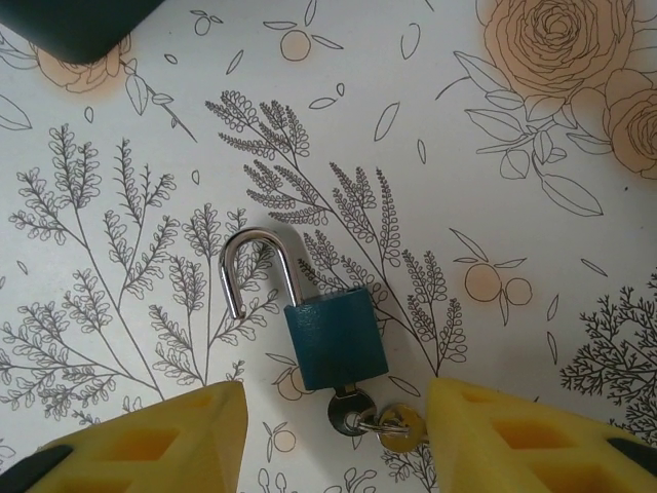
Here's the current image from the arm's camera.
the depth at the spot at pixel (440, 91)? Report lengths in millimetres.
118
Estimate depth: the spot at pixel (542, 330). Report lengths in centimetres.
11.9
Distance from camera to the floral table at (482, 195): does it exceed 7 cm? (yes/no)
yes
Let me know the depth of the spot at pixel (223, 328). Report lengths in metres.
0.121
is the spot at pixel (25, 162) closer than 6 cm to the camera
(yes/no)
no
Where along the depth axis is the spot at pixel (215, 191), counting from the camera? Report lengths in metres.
0.120
